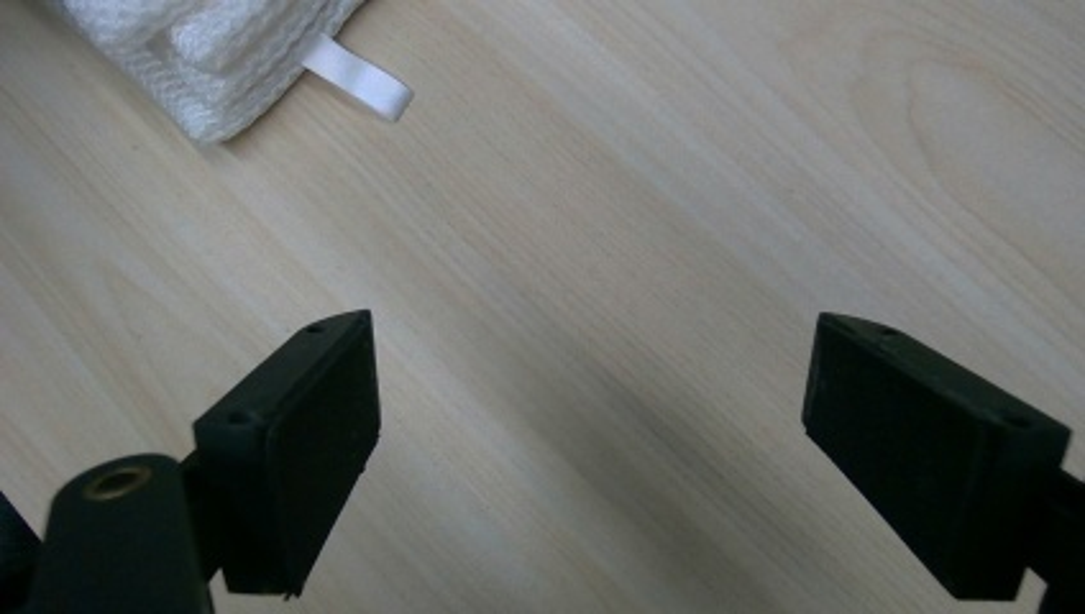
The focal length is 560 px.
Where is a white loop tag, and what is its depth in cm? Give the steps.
Position in the image: (359, 78)
Edges: (313, 48), (405, 108)
Size in the image = sqrt((405 - 313)^2 + (108 - 48)^2) = 110 px
Actual size ≈ 3.2 cm
Distance from the camera = focal length * actual size / size in the image = 560 * 3.2 / 110 = 16.3 cm
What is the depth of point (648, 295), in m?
0.147
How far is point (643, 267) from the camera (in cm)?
14.7
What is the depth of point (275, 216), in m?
0.159
